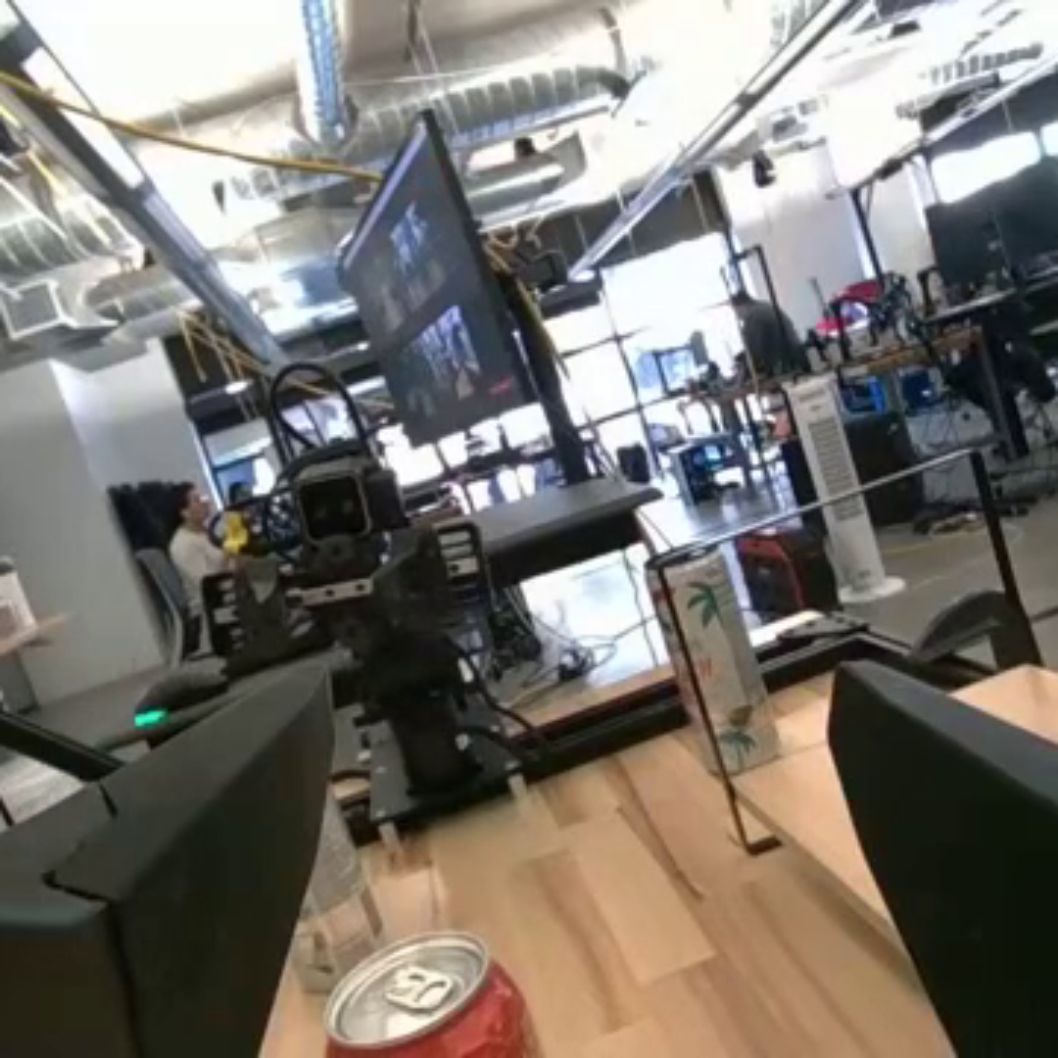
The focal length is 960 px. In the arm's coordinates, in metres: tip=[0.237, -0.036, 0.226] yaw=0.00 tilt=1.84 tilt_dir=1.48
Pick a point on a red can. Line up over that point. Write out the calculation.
Red can: at (430, 1000)
Where the gripper would land: below the picture
Error right in the picture ≈ -0.070 m
Error up in the picture ≈ 0.164 m
Picture right, in the arm's axes = (cos(yaw), sin(yaw)) = (cos(0.00), sin(0.00)) = (1.000, 0.000)
Picture up, in the arm's axes = (-sin(yaw), cos(yaw)) = (0.000, 1.000)
Move = error right × picture right + error up × picture up = -0.070 × (1.000, 0.000) + 0.164 × (0.000, 1.000) = (-0.070, 0.164) m
Target = tip + move = (0.237, -0.036) + (-0.070, 0.164) = (0.167, 0.128) m
Length of the move = √((-0.070)² + 0.164²) = 0.178 m
Lined up to begin with (within 0.02 m)? 0.178 ≥ 0.02, so no
